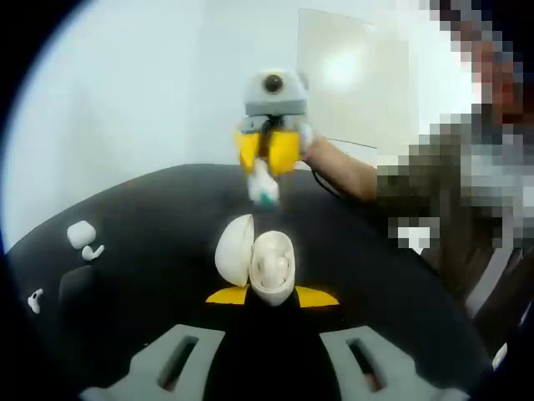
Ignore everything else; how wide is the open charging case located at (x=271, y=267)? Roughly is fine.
2 inches
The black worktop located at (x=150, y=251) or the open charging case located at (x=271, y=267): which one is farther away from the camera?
The black worktop
